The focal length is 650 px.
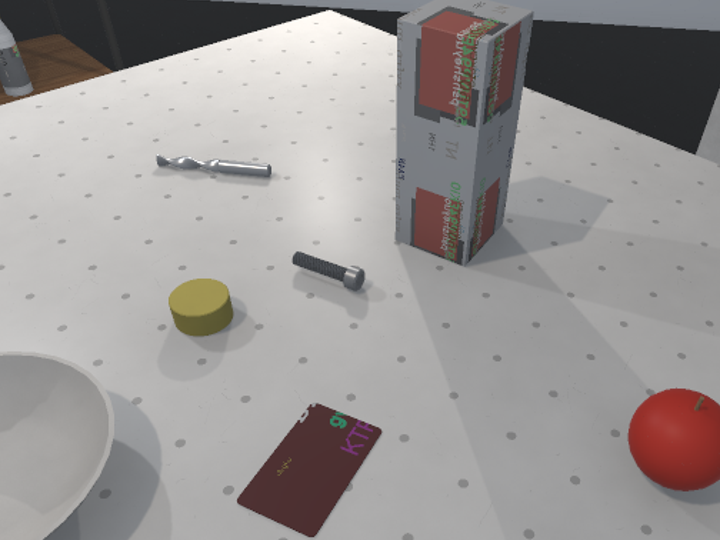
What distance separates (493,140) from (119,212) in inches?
13.51

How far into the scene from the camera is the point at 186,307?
49.1 cm

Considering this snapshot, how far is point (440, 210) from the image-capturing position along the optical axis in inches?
21.14

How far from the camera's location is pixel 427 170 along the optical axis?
0.523 meters

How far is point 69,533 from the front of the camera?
1.238 feet

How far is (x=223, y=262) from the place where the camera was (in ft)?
1.860

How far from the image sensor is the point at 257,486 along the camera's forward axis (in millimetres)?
394

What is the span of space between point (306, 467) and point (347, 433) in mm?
36

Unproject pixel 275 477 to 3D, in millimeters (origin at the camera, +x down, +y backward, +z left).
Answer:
(127, -398, 52)

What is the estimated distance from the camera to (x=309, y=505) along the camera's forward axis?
15.05 inches

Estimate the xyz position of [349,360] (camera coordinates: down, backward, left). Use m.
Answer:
(0.066, -0.474, 0.008)

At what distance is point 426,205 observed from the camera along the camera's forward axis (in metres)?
0.543

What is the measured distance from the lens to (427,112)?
494 mm

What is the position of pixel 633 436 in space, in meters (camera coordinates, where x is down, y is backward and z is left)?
(0.100, -0.372, -0.165)

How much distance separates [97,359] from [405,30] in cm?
31.5
